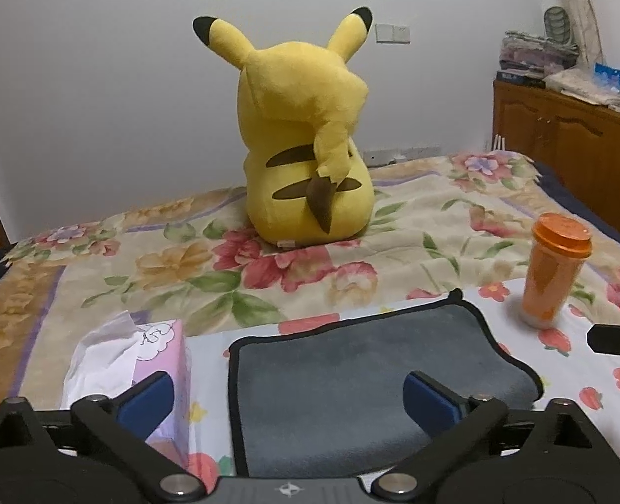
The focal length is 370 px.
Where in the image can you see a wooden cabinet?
(595, 145)

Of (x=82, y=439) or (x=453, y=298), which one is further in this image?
(x=453, y=298)

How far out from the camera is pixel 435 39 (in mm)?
1480

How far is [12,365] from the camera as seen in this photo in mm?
375

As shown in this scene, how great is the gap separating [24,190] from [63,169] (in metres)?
0.246

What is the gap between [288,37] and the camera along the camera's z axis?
53.70 inches

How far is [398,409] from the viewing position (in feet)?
1.007

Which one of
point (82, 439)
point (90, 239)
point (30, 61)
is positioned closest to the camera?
point (82, 439)

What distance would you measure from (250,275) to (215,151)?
109.1cm

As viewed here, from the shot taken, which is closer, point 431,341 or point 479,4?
point 431,341

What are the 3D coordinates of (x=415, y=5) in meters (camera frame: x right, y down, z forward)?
(0.495, -1.150, 1.382)

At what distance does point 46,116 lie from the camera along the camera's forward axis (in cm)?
121.7

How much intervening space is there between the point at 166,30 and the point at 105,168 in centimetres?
65.1

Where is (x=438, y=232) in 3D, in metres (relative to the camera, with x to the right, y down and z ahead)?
(0.241, -0.039, 0.667)

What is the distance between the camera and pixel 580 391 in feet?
1.013

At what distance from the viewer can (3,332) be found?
426 millimetres

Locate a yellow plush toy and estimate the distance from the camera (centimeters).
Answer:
(308,145), 59.1 centimeters

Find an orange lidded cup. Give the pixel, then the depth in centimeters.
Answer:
(553, 269), 36.3 centimeters

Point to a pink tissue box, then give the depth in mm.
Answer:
(129,368), 300 mm

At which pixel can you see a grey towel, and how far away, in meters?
(357,373), 0.358 meters

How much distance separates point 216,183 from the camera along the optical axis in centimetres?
158.3

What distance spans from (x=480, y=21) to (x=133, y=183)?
1.852 meters
